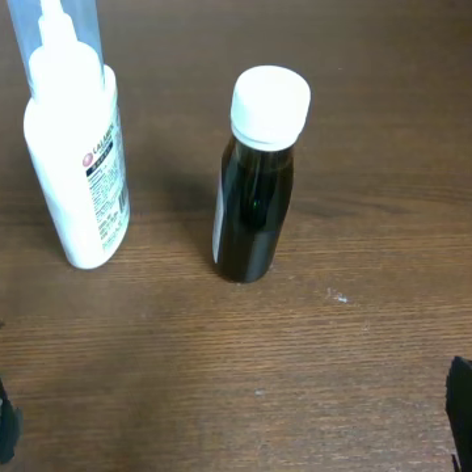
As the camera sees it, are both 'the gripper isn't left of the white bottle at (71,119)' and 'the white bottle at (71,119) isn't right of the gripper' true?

Yes.

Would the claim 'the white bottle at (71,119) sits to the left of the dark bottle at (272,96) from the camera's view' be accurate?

Yes.

